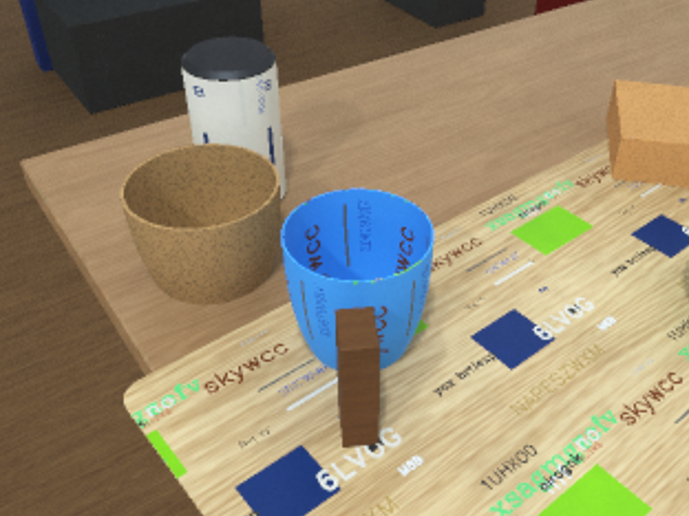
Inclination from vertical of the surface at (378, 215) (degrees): 2°
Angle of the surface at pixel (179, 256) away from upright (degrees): 4°
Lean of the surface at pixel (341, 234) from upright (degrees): 4°
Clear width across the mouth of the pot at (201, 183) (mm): 97mm
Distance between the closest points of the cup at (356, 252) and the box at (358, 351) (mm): 12mm
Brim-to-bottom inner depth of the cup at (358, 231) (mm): 83mm
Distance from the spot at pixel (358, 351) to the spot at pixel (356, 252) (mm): 132mm
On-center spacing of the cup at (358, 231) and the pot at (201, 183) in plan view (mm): 127mm
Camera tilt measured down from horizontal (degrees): 40°
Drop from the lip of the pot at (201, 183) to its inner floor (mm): 67mm
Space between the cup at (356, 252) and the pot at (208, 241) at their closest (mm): 33mm
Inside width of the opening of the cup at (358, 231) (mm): 85mm
